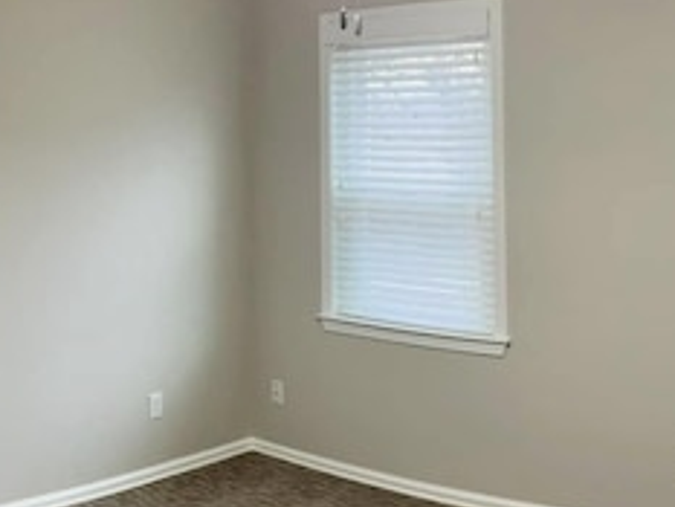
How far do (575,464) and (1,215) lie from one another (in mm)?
2411

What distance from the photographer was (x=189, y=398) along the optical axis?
538 cm

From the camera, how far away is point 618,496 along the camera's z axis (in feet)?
15.1

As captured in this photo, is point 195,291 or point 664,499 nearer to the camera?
point 664,499

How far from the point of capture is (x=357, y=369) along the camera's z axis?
5267 millimetres

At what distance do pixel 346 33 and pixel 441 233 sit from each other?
93 centimetres

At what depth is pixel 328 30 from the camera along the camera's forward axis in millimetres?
5247

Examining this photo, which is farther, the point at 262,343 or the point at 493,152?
the point at 262,343

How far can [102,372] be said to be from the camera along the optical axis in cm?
498

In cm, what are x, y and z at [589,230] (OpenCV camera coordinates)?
(95, -8, 458)

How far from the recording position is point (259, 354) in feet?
18.6

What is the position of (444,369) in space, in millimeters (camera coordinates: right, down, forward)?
(442, 482, 4978)

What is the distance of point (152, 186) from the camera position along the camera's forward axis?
5125 millimetres

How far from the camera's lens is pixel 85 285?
4.89 meters

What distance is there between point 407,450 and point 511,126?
4.71 ft

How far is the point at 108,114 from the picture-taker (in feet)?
16.2

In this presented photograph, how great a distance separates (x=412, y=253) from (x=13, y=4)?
186 cm

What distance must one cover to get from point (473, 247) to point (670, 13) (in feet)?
3.79

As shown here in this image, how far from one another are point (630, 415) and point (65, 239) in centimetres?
231

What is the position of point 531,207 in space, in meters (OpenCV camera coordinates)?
(0.75, -0.18, 4.70)
